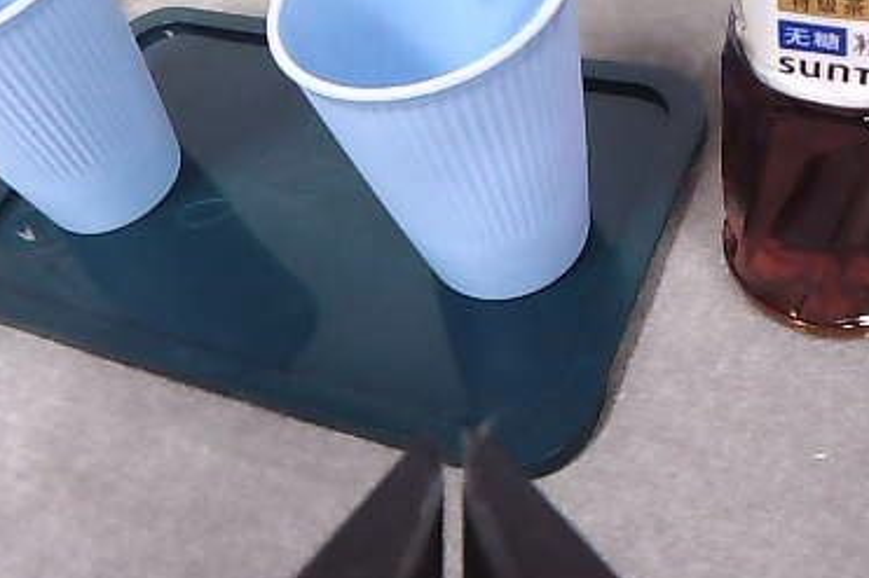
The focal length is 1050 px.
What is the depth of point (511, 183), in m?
0.288
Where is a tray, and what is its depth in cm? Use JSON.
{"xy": [270, 289], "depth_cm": 36.4}
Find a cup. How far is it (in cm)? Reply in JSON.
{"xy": [420, 22], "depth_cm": 32.3}
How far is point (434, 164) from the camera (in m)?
0.275
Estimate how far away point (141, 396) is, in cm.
35.4
